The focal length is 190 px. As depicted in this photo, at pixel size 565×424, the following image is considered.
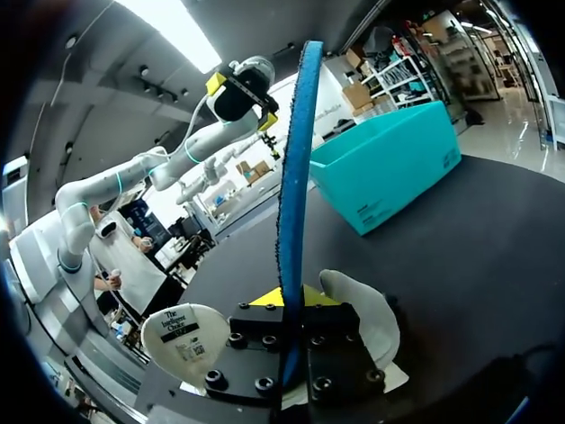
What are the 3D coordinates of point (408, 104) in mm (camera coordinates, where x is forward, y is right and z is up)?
(2596, 2346, 2086)

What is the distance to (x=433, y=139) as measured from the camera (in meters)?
0.249

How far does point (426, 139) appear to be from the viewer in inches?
9.80

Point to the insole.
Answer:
[292, 202]

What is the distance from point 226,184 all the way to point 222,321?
4844mm

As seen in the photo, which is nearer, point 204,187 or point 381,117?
point 381,117

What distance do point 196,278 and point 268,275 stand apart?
477 millimetres

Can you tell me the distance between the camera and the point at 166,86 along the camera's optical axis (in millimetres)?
2491

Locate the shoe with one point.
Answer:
(379, 320)

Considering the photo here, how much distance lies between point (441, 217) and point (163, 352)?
0.364m

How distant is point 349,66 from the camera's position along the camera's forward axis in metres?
3.660

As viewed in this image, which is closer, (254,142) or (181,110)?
(254,142)

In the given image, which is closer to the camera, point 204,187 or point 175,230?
point 204,187

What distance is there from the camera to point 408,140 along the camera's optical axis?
0.251m

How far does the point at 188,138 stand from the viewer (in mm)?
543

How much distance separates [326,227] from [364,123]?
0.412m

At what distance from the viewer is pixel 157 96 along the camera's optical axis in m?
2.256

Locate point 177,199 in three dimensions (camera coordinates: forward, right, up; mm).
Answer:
(1820, -1134, 140)

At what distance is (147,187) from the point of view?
443.5 cm
